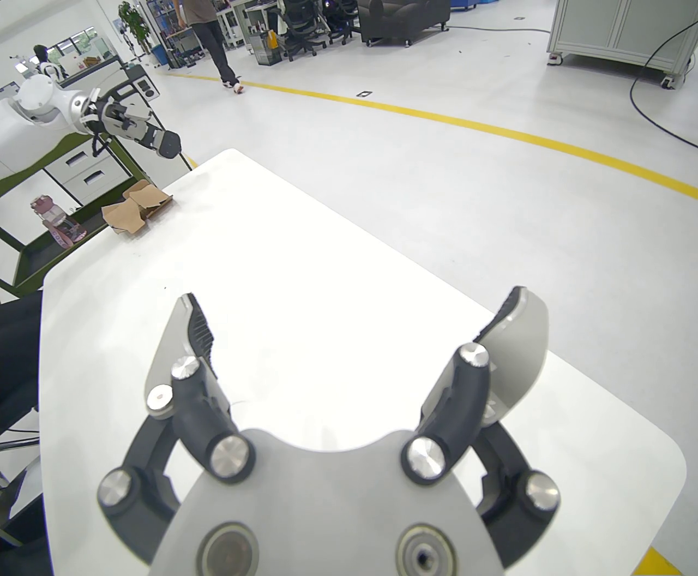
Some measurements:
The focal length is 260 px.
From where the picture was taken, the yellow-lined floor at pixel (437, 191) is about 1.381 meters away.
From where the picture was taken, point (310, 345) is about 0.336 meters away.
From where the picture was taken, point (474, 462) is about 0.228 meters away.
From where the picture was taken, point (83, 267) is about 0.551 meters away.
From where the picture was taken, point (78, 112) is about 0.438 meters away.
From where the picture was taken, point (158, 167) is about 1.292 meters away.
